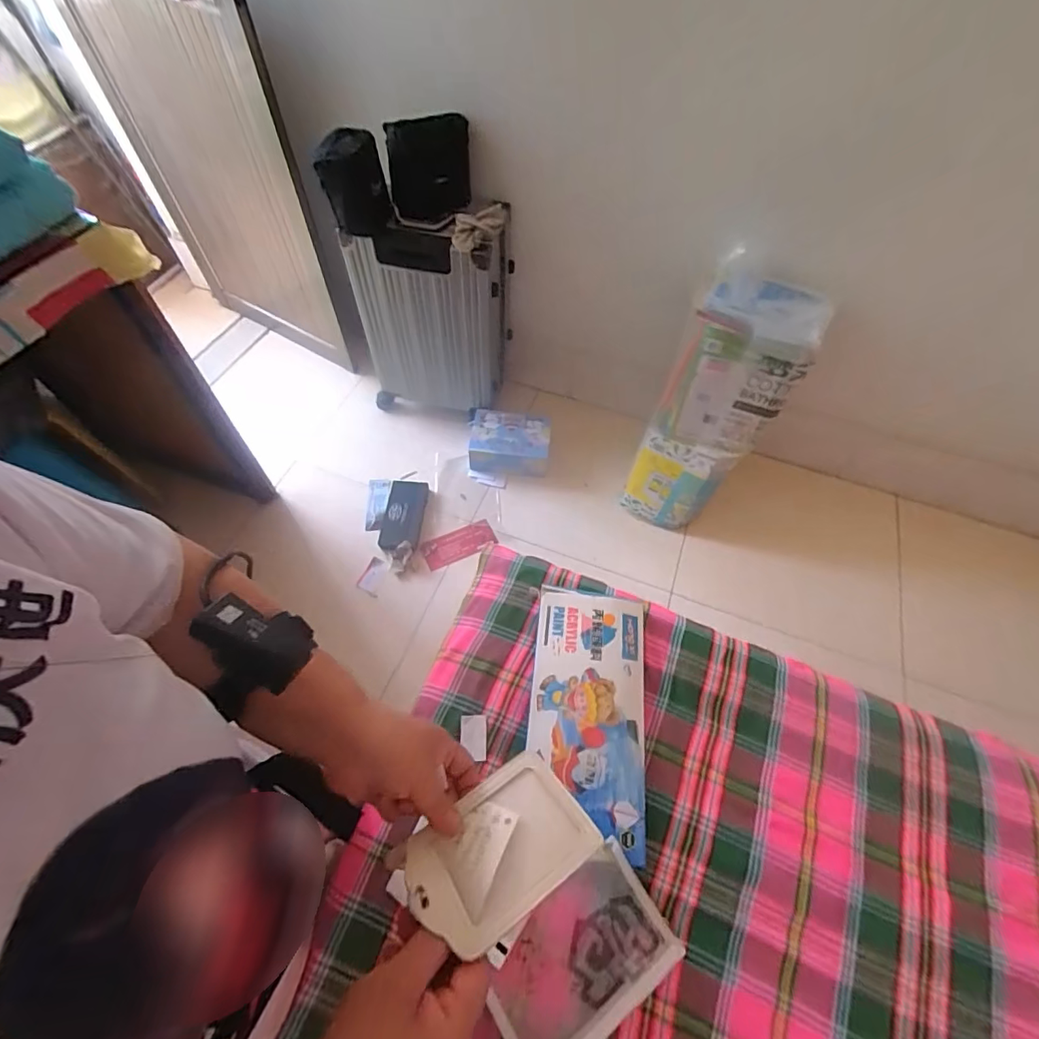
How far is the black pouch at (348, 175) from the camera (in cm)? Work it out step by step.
Edges: (338, 127), (366, 237)
Real span ≈ 24.6 cm
Apparent span = √((366 - 338)² + (237 - 127)²) = 114 px
Focal length ≈ 480 px
Distance from the camera = focal length × real span / apparent span = 480 × 24.6 / 114 = 103.6 cm
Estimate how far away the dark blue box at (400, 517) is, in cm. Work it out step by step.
Edges: (411, 480), (395, 552)
Real span ≈ 21.2 cm
Apparent span = √((411 - 395)² + (552 - 480)²) = 74 px
Distance from the camera = focal length × real span / apparent span = 480 × 21.2 / 74 = 137.5 cm
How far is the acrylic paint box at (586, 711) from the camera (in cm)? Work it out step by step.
Edges: (633, 600), (633, 868)
Real span ≈ 34.1 cm
Apparent span = 868 - 600 = 268 px
Distance from the camera = focal length × real span / apparent span = 480 × 34.1 / 268 = 61.1 cm
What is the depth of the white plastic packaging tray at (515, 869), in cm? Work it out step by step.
Edges: (416, 921), (572, 795)
Real span ≈ 14.4 cm
Apparent span = √((572 - 416)² + (921 - 795)²) = 201 px
Distance from the camera = focal length × real span / apparent span = 480 × 14.4 / 201 = 34.4 cm
